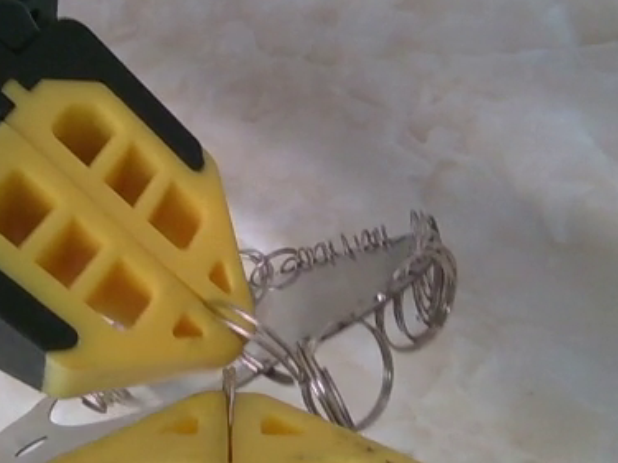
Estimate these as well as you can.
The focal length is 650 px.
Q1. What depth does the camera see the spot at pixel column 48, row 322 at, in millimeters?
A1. around 102 millimeters

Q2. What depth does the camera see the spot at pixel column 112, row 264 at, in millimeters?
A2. around 112 millimeters

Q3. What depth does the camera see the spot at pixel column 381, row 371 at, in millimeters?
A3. around 238 millimeters

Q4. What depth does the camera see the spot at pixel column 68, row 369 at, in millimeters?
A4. around 104 millimeters

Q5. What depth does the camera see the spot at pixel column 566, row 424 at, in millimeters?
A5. around 212 millimeters

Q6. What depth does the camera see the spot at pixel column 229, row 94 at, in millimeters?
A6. around 334 millimeters

